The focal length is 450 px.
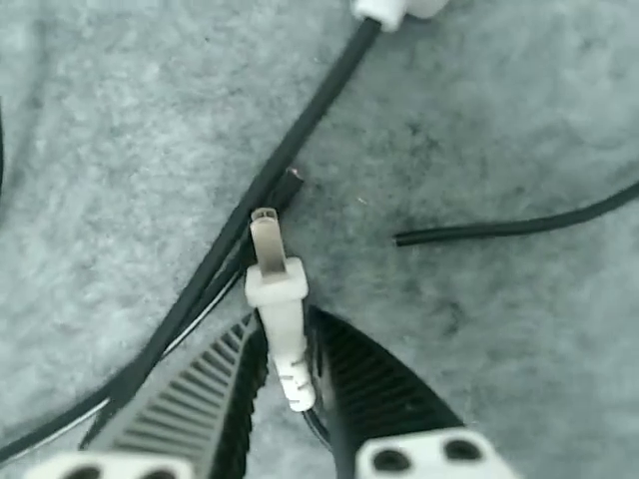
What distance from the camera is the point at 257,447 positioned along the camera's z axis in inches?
5.41

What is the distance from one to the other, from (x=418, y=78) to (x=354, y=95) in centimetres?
1.8

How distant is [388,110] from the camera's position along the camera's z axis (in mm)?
127

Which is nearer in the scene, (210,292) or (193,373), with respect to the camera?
(193,373)

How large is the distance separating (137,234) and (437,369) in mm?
97

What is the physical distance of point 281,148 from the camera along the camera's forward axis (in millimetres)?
126

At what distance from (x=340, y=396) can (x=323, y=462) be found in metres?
0.061

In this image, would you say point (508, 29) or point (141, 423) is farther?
point (508, 29)

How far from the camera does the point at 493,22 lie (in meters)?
0.125

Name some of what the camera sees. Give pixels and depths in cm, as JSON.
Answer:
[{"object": "two-prong plug", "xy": [277, 289], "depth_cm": 11.0}]

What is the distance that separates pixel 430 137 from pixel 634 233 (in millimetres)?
66

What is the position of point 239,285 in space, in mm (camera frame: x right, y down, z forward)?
(-23, 13, 132)

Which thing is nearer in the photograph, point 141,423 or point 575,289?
point 141,423

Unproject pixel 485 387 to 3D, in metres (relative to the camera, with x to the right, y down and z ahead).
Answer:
(0.051, 0.044, 0.136)

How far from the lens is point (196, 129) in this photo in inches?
4.99

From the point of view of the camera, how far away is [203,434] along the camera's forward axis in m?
0.079

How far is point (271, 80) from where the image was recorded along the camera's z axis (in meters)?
0.126

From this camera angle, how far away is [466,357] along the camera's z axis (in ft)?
0.443
